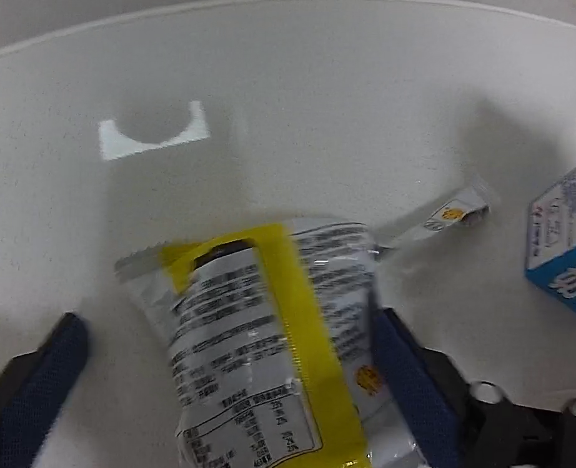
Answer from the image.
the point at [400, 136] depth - 6.3 in
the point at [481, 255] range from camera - 5.8 in
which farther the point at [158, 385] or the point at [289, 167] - the point at [289, 167]
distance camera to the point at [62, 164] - 5.1 in
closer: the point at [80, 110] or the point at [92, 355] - the point at [92, 355]
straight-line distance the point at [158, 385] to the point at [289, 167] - 3.6 in
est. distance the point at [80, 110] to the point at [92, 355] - 3.9 in
